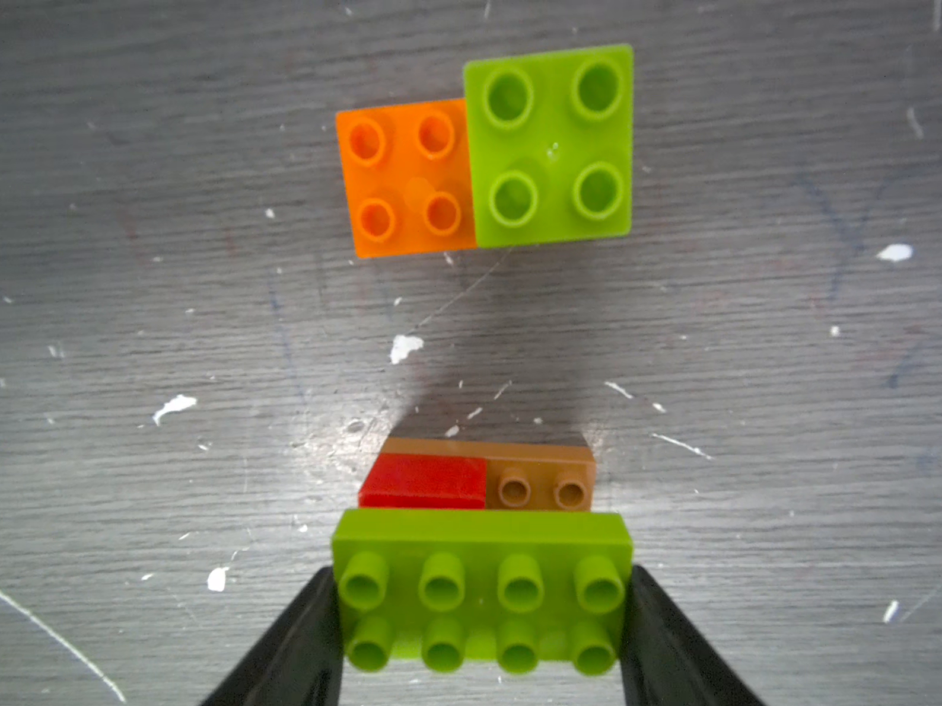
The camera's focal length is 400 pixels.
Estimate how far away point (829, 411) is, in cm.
11.6
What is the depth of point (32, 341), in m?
0.119
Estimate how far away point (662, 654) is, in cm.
7.3
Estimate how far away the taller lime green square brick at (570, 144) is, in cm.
7.1
